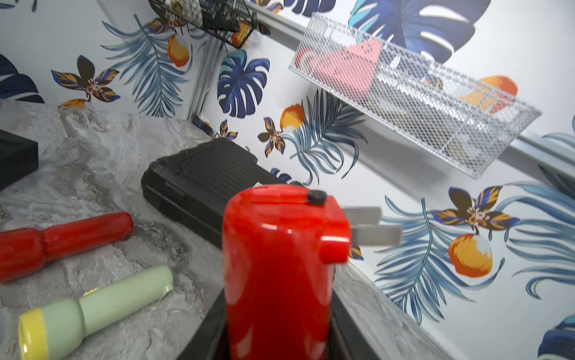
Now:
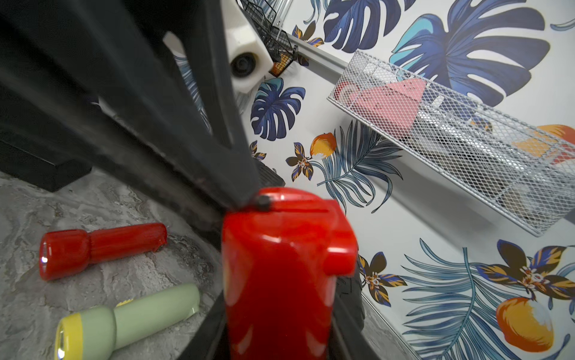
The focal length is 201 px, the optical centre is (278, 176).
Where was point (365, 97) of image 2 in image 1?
[324, 62]
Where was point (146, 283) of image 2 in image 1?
[116, 272]
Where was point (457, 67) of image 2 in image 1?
[411, 25]
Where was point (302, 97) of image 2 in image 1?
[267, 69]
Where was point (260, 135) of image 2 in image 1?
[230, 113]
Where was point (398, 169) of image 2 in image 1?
[363, 133]
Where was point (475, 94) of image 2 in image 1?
[428, 51]
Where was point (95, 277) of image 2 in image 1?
[57, 273]
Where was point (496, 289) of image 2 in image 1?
[448, 231]
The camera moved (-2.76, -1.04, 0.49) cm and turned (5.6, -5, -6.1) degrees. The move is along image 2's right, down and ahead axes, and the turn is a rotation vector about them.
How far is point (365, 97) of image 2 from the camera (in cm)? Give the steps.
In image 1: (324, 62)
Lens distortion: small, but non-square pixels can throw off triangulation
Depth ~ 41.0 cm
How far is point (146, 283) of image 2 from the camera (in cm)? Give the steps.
In image 1: (116, 272)
Lens distortion: small, but non-square pixels can throw off triangulation
Depth ~ 25.9 cm
